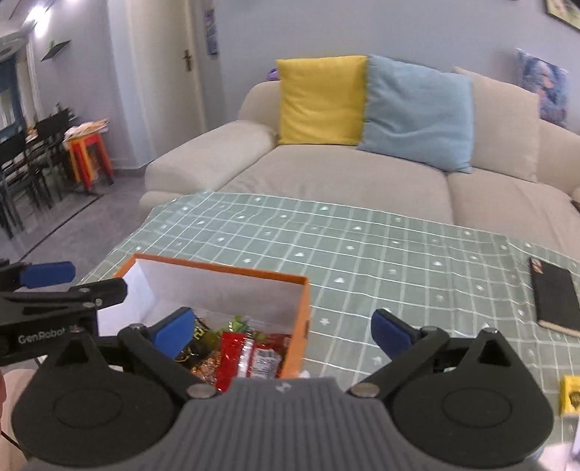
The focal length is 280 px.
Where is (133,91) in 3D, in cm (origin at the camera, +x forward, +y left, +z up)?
(178.6, 126.4, 118.8)

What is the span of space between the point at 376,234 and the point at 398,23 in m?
1.091

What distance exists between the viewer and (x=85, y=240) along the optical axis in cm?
141.4

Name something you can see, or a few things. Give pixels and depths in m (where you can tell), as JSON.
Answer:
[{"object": "black notebook", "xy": [557, 297]}, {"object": "small yellow snack", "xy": [572, 395]}, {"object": "red packet", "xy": [247, 360], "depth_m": 0.312}]

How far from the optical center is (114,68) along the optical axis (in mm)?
1571

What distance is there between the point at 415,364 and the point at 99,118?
9.110 feet

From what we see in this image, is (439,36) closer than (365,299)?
No

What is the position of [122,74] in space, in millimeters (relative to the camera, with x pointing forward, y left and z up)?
(1633, 1313, 1287)

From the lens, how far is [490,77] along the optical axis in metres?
0.887

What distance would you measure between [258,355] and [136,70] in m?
2.383

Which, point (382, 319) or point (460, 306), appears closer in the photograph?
point (382, 319)

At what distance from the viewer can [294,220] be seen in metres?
0.656

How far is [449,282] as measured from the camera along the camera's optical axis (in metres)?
0.454

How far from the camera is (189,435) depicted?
1.51 inches

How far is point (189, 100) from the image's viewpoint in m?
2.507

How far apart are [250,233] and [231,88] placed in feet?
4.013

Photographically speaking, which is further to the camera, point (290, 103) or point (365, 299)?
point (290, 103)

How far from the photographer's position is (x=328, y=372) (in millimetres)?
342
